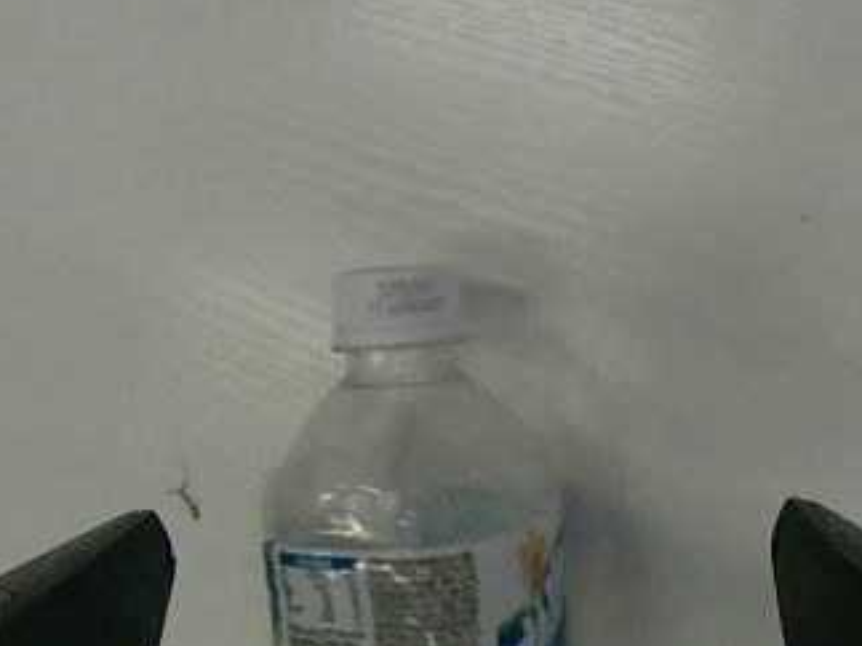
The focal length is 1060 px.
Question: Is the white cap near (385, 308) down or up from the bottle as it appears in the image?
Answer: up

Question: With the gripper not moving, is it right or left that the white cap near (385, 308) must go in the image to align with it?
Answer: right

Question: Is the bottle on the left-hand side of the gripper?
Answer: yes

